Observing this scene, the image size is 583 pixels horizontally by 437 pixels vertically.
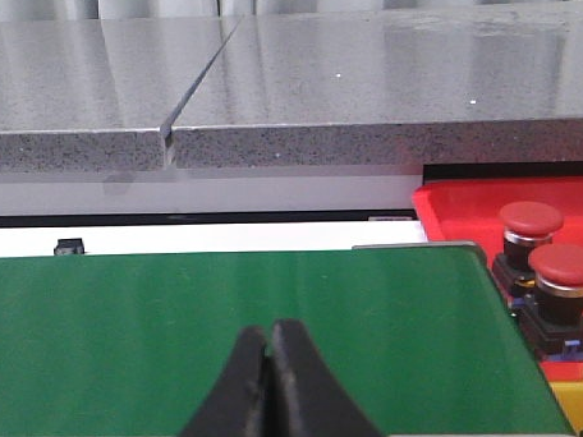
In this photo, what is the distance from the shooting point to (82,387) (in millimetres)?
283

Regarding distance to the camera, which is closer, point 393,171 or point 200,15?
point 393,171

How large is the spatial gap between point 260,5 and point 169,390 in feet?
3.062

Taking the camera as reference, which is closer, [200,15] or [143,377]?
[143,377]

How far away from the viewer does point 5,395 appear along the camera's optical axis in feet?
0.921

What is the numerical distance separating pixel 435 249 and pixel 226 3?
2.780 feet

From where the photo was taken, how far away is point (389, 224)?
0.563 m

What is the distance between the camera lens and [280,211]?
575 mm

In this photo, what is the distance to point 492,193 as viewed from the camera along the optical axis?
549 millimetres

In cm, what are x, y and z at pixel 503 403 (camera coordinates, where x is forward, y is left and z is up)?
(26.9, -8.8, -7.6)

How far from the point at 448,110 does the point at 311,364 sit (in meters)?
0.474

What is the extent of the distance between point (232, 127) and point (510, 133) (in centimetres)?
22.7

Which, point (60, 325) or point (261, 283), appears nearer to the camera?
point (60, 325)

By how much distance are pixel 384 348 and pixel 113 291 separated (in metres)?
0.153

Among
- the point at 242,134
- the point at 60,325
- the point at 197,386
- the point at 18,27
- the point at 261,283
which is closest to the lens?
the point at 197,386

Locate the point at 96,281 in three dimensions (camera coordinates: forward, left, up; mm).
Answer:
(360, 112, -36)

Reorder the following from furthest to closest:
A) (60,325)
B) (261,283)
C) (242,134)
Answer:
1. (242,134)
2. (261,283)
3. (60,325)

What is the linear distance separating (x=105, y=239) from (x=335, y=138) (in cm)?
22.1

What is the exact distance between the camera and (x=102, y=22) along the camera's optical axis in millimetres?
1052

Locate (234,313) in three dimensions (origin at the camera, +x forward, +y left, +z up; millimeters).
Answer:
(330, 30, -50)

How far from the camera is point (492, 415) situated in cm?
26.3

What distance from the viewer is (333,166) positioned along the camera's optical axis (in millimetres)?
545

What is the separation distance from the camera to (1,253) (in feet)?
1.766
